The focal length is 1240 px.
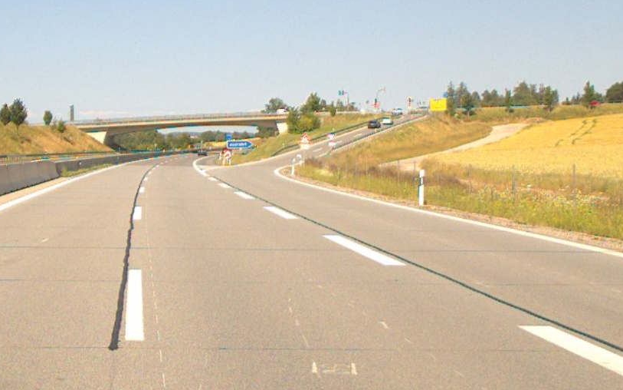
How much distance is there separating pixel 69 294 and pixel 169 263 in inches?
153

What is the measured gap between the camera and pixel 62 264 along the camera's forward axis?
1637 centimetres

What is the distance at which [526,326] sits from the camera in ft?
37.4

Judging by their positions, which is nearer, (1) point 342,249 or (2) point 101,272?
(2) point 101,272

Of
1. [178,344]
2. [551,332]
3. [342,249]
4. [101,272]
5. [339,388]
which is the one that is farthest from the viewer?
[342,249]

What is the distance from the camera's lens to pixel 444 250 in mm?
19831

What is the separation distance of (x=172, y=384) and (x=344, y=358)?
1656 millimetres

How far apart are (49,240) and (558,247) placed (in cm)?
836

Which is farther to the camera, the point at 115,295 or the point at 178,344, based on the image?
the point at 115,295

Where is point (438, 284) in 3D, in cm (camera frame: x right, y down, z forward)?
(148, 99, 1481)

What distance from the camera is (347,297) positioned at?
1328 cm

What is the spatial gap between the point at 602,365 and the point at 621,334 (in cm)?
178

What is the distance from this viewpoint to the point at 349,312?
39.4ft

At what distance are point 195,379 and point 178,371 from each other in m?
0.29

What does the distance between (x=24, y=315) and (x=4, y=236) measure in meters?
10.4

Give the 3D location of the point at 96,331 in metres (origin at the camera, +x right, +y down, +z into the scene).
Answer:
(-1.81, 1.10, 10.41)

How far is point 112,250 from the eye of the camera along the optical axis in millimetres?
18691

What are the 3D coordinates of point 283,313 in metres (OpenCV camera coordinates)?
(-0.27, 1.07, 11.83)

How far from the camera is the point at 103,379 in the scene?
27.2 feet

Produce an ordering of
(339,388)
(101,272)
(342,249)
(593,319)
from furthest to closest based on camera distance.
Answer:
(342,249), (101,272), (593,319), (339,388)

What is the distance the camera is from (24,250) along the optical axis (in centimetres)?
1846

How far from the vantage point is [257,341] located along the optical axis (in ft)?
33.1
